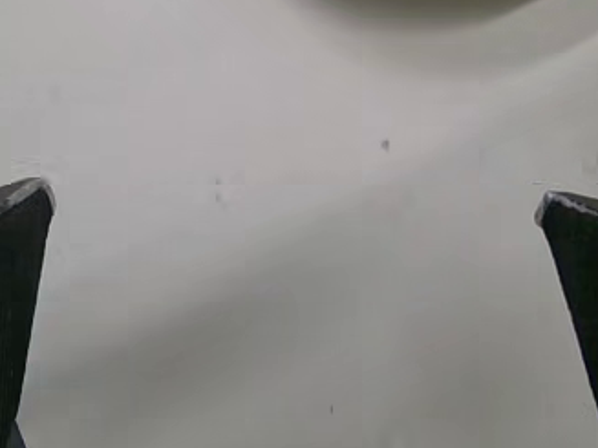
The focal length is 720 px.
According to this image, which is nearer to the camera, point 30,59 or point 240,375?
point 240,375

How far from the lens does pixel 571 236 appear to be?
99 mm

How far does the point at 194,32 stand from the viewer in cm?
18.4

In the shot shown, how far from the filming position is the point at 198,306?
0.513 feet

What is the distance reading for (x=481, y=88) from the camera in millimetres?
174

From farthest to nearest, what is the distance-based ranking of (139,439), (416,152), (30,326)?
(416,152)
(139,439)
(30,326)

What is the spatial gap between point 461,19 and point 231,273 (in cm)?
8.7

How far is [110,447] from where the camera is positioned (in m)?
0.145

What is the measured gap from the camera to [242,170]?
169 millimetres

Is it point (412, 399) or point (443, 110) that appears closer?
point (412, 399)

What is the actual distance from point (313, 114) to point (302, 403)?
68 millimetres

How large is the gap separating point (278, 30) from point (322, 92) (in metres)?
0.022

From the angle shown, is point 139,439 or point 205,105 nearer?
point 139,439

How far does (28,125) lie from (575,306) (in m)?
0.134

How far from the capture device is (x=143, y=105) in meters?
0.176

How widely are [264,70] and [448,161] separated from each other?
0.051 metres

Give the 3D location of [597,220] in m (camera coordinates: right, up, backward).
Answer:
(0.037, 0.001, -0.092)

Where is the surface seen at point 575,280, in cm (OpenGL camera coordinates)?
(3.7, -0.7, -10.0)

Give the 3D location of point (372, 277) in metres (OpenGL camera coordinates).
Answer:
(0.016, -0.011, -0.158)

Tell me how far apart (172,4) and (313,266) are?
0.083 metres

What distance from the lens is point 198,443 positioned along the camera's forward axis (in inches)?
5.74

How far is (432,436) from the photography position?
0.143m

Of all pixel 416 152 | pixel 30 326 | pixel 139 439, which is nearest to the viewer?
pixel 30 326
